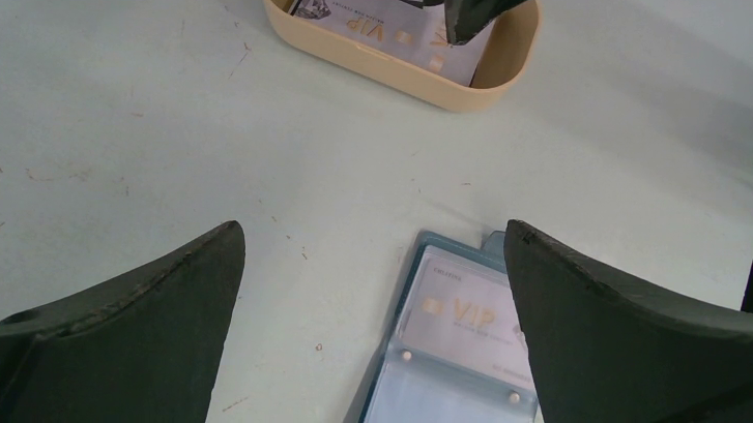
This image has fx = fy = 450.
is the white credit card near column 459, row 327 farther than 40 cm from the gripper fingertips, measured straight-line? Return a boolean.
Answer: False
Should the beige tray near column 509, row 50 go left or right, in this view, to end up in line with the gripper?
Answer: Left.
If the gripper moves 30 cm forward, will its fingertips undershoot the beige tray near column 509, row 50? Return a boolean.
Answer: False
